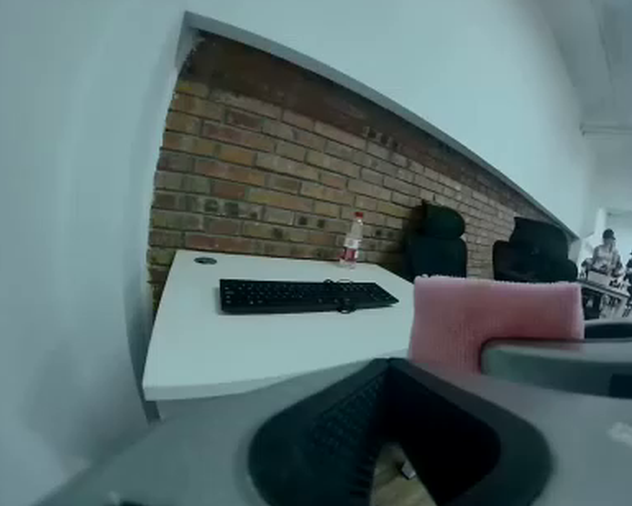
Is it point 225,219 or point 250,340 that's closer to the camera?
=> point 250,340
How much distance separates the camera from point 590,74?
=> 125.5 cm
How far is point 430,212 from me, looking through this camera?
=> 104.9 cm
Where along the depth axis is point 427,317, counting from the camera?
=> 12.2 cm
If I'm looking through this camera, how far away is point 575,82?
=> 150.4 cm
